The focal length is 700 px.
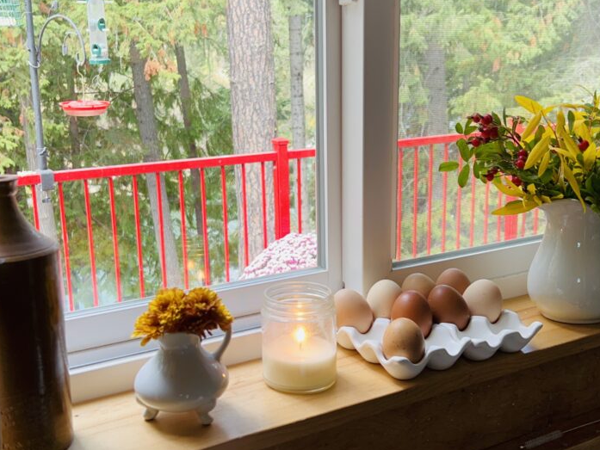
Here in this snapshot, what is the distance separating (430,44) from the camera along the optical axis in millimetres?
1221

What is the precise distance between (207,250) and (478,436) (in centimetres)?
58

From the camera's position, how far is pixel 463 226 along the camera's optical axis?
1380mm

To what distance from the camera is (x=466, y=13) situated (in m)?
1.25

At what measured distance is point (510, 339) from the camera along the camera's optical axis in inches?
42.5

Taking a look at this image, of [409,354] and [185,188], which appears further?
[185,188]

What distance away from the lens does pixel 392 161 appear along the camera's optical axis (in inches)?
47.0

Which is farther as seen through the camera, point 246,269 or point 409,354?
point 246,269

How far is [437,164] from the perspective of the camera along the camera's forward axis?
4.28 ft

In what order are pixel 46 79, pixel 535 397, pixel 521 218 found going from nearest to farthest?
1. pixel 46 79
2. pixel 535 397
3. pixel 521 218

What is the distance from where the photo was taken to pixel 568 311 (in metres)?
1.19

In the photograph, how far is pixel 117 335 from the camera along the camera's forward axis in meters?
1.06

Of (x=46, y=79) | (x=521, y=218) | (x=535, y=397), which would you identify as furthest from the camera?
(x=521, y=218)

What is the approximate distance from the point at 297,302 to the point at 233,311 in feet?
0.55

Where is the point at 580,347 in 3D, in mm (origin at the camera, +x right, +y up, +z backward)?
(474, -206, -1169)

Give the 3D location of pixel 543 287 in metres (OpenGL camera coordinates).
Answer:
(0.43, -0.11, -1.21)

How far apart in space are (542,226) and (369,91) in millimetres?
607

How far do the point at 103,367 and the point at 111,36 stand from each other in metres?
0.48

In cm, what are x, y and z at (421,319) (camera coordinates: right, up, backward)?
(19, -15, -108)

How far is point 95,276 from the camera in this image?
3.83 ft

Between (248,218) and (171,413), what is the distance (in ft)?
1.78

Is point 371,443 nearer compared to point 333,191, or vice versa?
point 371,443

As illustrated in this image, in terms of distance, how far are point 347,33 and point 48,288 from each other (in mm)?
625
